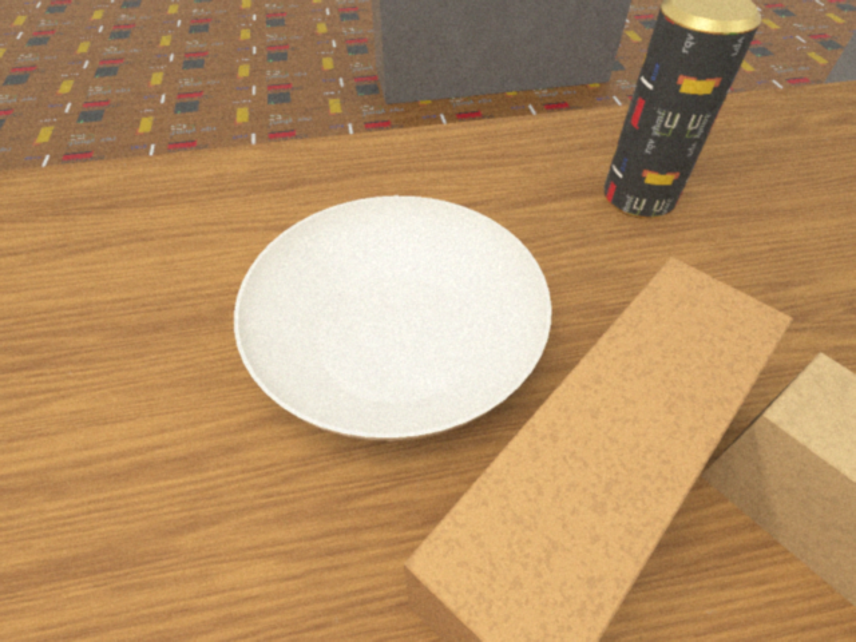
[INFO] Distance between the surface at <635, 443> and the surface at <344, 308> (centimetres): 18.3 centimeters
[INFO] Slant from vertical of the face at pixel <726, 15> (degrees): 89°
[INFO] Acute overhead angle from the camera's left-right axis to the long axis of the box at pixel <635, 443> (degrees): 48°
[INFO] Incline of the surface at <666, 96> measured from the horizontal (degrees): 90°
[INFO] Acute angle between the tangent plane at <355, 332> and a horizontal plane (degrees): 0°
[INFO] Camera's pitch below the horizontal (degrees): 51°
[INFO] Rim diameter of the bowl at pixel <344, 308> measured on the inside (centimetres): 16.0 centimeters
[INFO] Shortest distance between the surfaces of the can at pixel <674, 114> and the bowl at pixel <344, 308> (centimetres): 11.2 centimeters
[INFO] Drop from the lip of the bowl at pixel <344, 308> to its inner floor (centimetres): 3.5 centimeters
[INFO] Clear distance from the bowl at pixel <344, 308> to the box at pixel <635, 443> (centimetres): 1.8 centimeters
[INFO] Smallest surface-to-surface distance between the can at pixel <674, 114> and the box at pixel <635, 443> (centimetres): 10.9 centimeters
